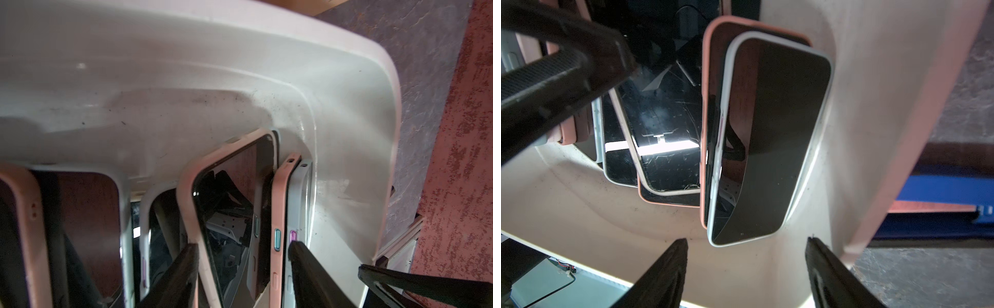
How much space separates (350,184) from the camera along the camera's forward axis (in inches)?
6.81

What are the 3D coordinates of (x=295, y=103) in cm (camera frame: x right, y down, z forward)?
(4.9, -4.5, 16.8)

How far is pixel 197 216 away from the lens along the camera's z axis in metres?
0.090

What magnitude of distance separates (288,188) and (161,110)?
0.373 feet

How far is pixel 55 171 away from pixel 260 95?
13.9 centimetres

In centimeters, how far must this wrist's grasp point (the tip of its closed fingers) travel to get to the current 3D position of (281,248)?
6.9

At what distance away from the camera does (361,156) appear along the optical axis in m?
0.157

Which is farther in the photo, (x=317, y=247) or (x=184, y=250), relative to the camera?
(x=317, y=247)

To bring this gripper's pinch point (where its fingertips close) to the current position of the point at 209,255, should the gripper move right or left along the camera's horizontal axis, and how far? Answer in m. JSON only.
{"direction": "left", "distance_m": 0.021}

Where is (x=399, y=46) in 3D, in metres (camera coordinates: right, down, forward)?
(0.222, -0.142, 0.247)

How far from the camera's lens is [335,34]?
7.9cm

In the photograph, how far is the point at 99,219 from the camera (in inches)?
3.87

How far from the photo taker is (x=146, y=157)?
0.124 m

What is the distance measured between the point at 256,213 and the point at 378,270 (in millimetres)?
127

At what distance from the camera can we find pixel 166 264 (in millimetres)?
116

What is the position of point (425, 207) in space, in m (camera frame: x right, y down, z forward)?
(0.520, 0.147, 0.494)

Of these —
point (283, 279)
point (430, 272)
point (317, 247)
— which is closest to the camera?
point (283, 279)

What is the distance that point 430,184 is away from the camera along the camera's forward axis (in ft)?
1.561

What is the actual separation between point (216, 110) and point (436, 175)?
63.6 centimetres

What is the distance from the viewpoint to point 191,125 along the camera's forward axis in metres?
0.133

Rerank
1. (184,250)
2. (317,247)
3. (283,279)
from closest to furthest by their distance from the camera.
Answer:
(184,250) < (283,279) < (317,247)

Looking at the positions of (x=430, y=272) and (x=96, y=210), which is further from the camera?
(x=430, y=272)

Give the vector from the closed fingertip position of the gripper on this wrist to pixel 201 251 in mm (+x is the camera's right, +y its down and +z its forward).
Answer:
(-24, 2, 2)

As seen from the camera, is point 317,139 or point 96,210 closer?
point 96,210

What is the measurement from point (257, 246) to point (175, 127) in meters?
0.118

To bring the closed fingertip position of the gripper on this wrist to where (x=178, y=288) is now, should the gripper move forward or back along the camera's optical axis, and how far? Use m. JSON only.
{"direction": "back", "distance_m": 0.027}

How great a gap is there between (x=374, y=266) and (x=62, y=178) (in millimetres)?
245
